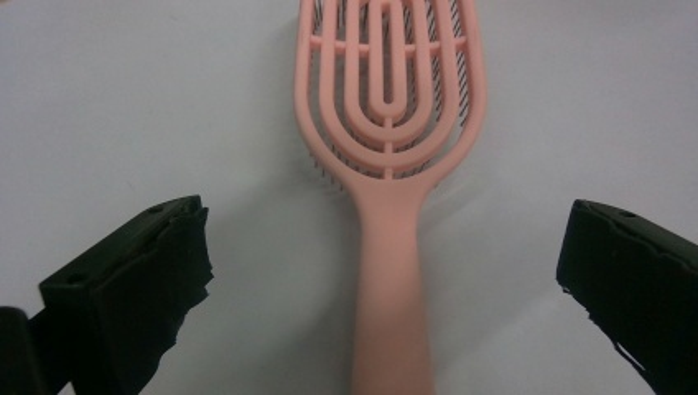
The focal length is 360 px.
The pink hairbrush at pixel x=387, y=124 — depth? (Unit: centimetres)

About 14 cm.

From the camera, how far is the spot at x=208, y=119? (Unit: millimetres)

The depth is 173 mm.

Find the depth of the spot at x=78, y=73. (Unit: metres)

Approximately 0.19 m.

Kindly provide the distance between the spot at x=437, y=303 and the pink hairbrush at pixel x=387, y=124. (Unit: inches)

approx 3 in

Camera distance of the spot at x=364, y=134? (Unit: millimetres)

134 mm.

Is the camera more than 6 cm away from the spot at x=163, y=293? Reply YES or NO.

YES

